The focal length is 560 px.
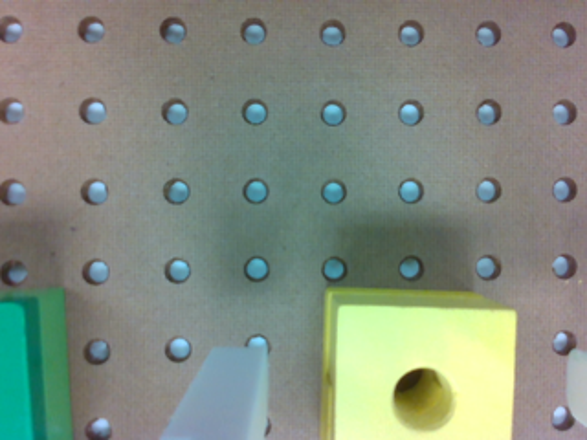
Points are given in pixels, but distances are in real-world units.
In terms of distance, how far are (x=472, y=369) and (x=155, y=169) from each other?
112 millimetres

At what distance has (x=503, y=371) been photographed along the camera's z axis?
0.155 meters

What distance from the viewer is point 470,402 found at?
15.5 cm

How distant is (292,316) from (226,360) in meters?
0.051

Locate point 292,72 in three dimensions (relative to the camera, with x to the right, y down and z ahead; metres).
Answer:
(-0.001, -0.047, 0.181)

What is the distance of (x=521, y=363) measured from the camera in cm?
18.7

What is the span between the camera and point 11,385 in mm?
149

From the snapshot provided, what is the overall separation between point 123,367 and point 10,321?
0.042 m

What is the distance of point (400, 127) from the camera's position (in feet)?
0.600

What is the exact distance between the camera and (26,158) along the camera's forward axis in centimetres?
17.7

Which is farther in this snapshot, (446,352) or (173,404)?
(173,404)

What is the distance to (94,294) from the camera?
0.179 meters

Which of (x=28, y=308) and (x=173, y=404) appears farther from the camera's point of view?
(x=173, y=404)

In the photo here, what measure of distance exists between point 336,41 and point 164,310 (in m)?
0.103

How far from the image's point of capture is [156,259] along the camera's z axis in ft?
0.589

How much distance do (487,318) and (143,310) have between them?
0.339 feet

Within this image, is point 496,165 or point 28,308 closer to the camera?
point 28,308

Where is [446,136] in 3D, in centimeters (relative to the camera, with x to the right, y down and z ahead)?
(4.9, -2.7, 18.4)

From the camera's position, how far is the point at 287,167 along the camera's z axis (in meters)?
0.181

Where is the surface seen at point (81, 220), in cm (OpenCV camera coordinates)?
(-6.7, 0.1, 17.8)

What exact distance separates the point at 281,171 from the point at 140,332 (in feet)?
0.224
